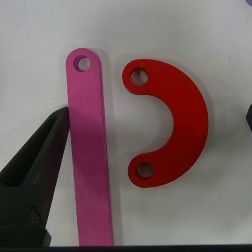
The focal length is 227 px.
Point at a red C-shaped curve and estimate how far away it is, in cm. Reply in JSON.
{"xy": [178, 121], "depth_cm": 12.1}
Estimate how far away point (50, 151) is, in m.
0.092
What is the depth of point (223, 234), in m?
0.129
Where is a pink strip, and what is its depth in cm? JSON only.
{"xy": [89, 150], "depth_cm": 12.5}
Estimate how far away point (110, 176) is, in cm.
13.0
